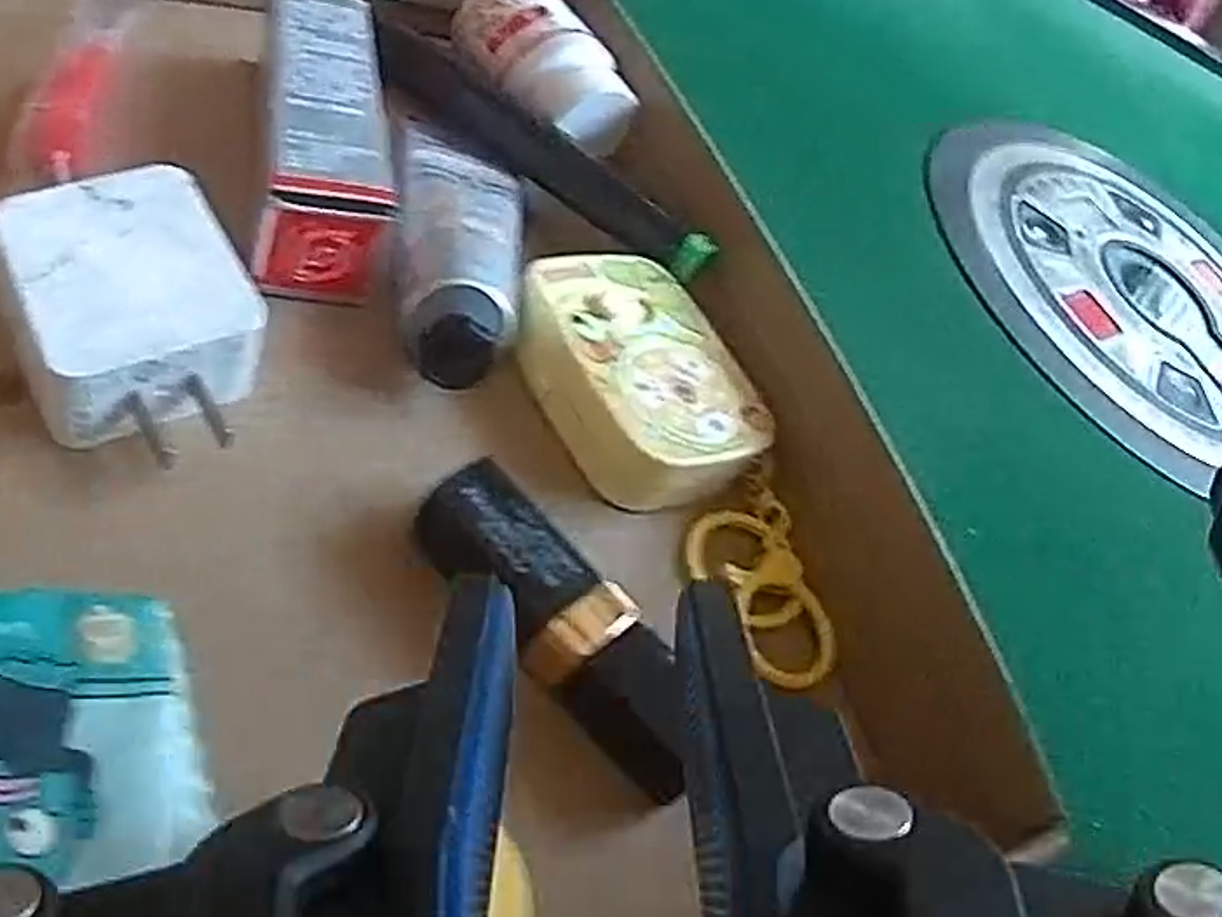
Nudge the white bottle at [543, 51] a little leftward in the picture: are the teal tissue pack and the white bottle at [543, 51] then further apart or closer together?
closer together
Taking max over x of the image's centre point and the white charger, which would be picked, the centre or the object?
the centre
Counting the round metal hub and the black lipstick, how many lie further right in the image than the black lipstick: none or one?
one
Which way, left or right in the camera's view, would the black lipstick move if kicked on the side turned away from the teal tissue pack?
left
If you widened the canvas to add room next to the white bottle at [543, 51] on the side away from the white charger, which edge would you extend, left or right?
right
